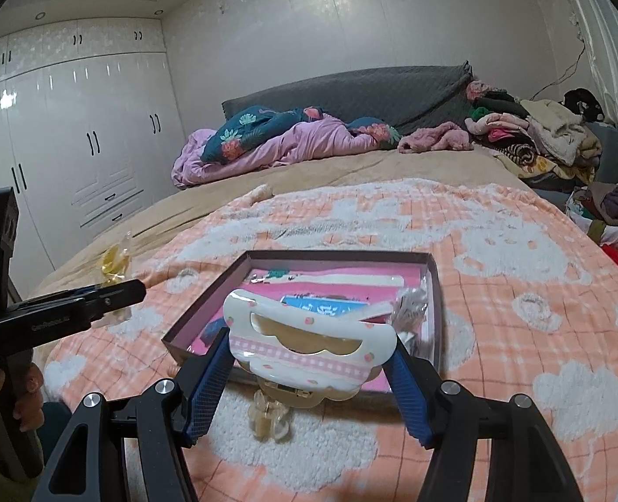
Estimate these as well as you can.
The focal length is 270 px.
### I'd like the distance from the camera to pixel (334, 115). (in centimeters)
About 192.2 cm

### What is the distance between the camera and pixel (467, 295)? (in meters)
About 0.304 m

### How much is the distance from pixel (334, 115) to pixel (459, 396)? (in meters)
About 2.173 m

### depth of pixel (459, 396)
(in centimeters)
About 6.2 cm

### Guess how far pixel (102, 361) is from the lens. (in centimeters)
About 30.8 cm

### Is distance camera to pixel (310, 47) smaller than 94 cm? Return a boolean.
False

